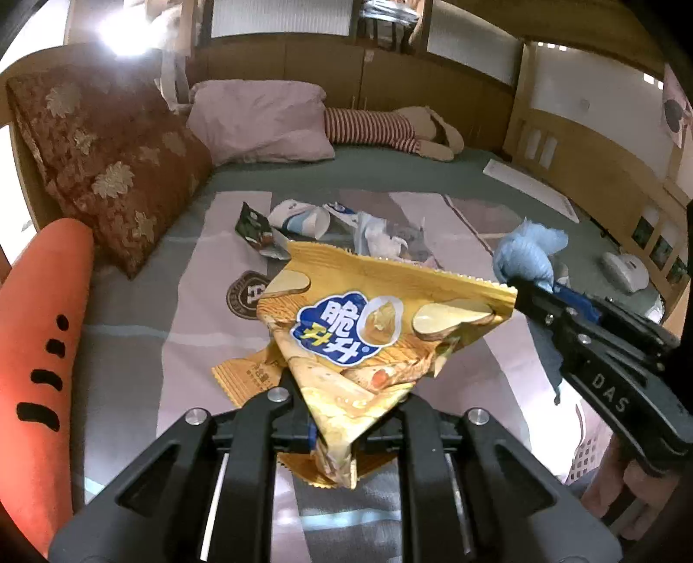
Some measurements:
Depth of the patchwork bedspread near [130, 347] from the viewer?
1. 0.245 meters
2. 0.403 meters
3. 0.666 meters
1
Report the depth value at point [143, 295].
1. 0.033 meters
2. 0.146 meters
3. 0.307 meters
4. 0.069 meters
3
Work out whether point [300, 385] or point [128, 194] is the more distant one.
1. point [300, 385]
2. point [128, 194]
2
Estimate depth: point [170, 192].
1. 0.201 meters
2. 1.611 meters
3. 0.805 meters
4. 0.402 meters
4
